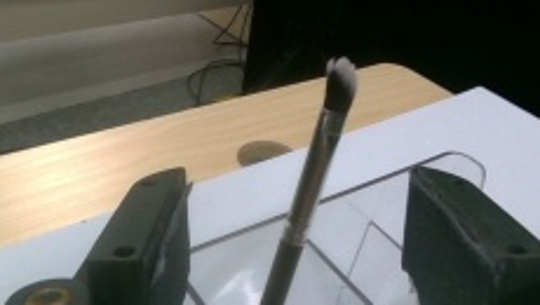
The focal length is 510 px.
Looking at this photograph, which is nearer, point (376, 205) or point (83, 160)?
point (376, 205)

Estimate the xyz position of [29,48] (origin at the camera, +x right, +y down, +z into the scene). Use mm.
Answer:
(-776, -336, 1623)

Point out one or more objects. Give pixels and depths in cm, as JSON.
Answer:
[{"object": "brush", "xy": [292, 240], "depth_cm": 14.7}]

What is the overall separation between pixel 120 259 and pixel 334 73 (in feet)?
0.295

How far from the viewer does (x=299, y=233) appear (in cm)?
14.7

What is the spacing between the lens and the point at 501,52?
99.8cm

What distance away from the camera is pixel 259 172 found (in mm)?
332

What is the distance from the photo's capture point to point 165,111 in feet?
5.400

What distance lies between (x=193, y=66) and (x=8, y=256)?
5.673ft

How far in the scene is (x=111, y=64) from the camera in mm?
1720

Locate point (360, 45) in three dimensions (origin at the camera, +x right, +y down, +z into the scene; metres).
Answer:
(0.233, -0.276, 1.347)

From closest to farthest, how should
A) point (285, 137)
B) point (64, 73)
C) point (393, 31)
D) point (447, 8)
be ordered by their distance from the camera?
1. point (285, 137)
2. point (447, 8)
3. point (393, 31)
4. point (64, 73)

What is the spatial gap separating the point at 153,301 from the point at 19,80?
5.428 ft

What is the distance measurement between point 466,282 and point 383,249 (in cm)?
11.2

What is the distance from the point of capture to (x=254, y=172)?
0.331 m

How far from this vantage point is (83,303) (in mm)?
64

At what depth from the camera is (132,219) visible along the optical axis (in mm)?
82

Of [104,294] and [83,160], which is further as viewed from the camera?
[83,160]
